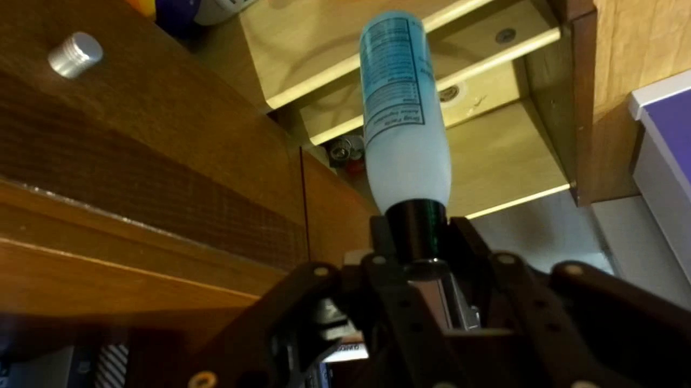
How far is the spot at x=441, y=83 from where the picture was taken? roughly 12.7 inches
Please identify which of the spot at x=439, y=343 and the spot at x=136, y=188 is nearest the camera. the spot at x=439, y=343
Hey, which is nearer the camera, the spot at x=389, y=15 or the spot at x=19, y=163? the spot at x=19, y=163
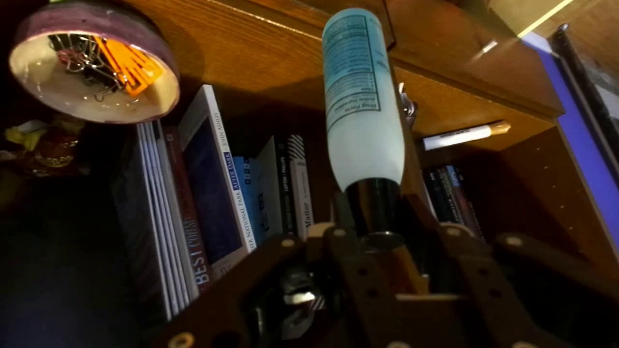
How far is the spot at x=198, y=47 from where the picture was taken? roughly 12.3 inches
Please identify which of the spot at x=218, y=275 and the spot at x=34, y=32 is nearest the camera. the spot at x=34, y=32
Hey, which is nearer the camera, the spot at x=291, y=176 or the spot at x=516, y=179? the spot at x=291, y=176
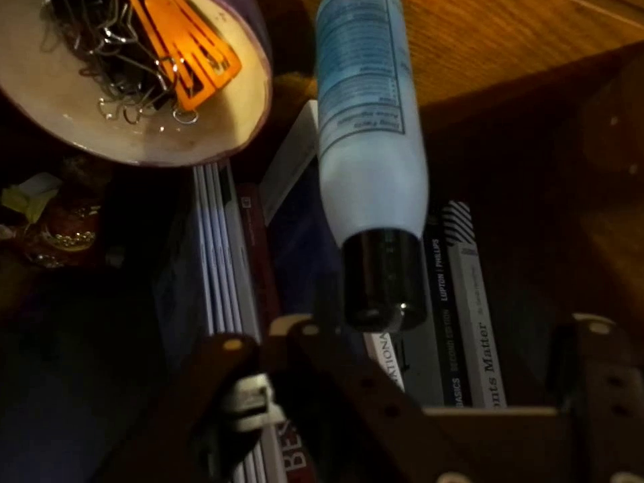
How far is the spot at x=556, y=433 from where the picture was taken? roughly 3.5 inches
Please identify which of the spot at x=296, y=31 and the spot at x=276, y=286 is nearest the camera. the spot at x=296, y=31
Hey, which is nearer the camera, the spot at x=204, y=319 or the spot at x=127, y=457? the spot at x=127, y=457
